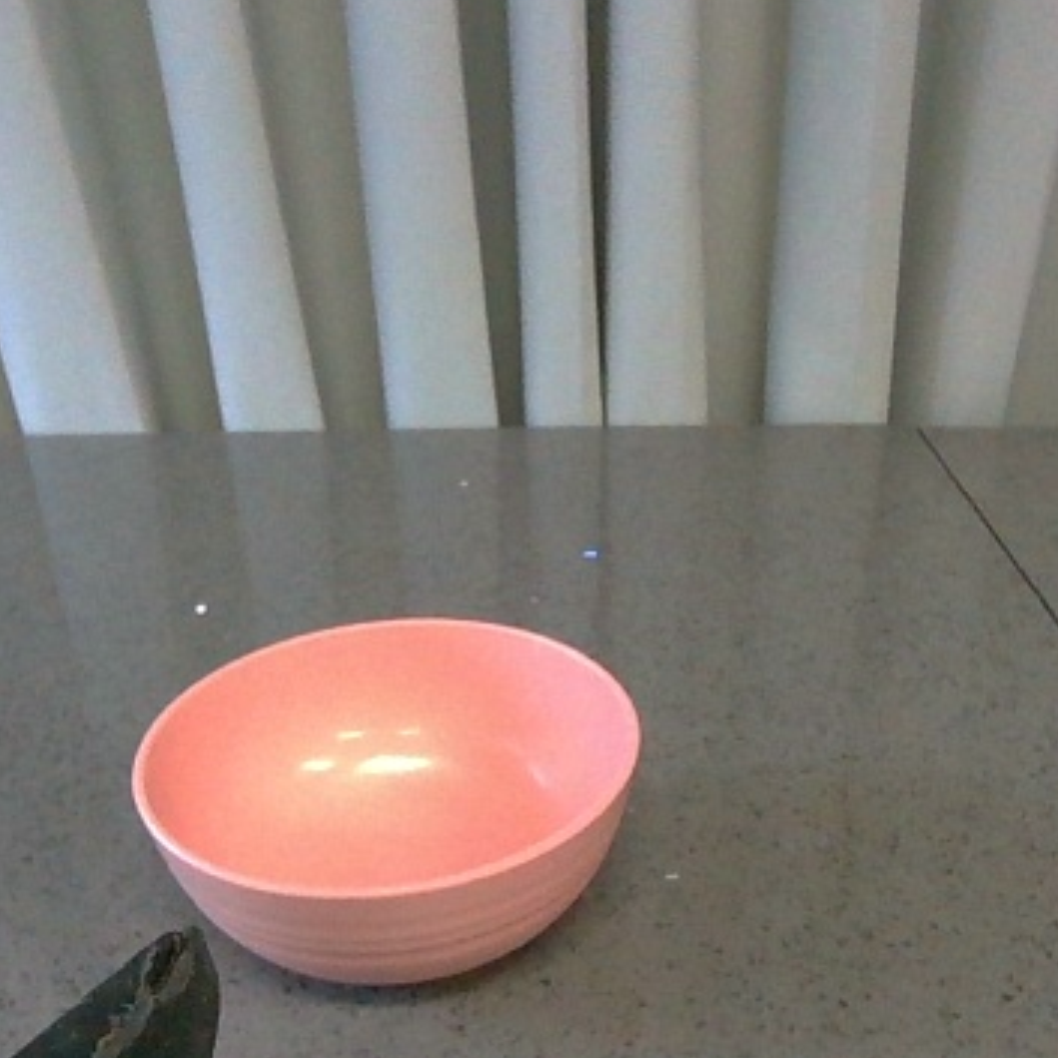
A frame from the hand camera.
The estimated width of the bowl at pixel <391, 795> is 4.9 in.
